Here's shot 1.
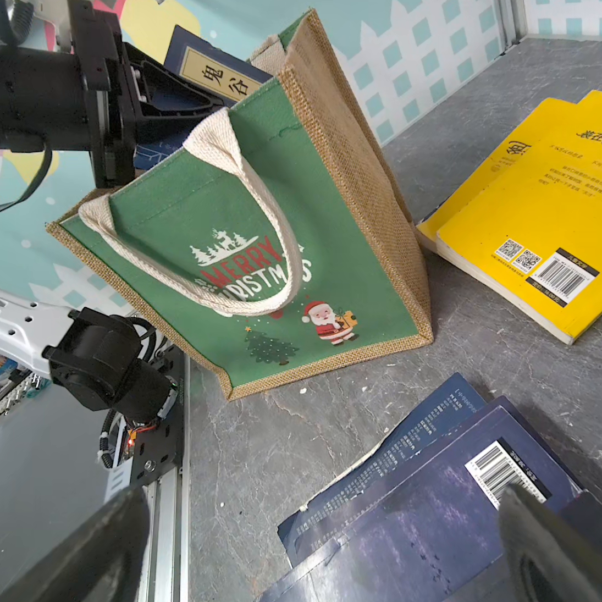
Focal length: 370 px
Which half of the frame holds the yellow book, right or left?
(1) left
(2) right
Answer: 2
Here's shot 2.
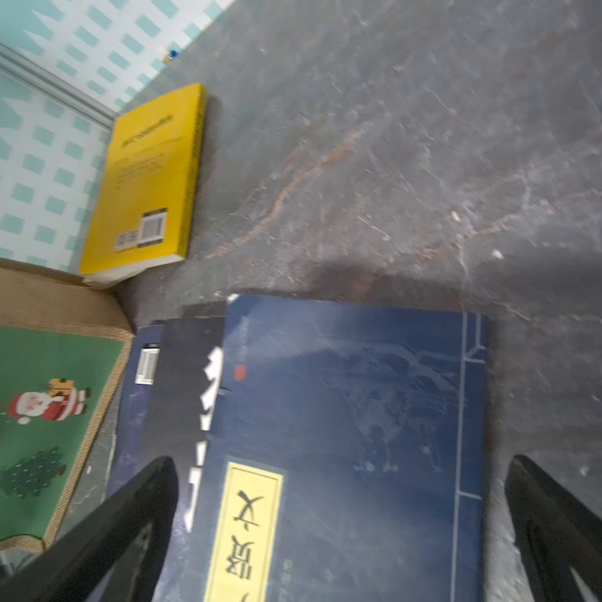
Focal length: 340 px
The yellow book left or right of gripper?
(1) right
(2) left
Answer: 2
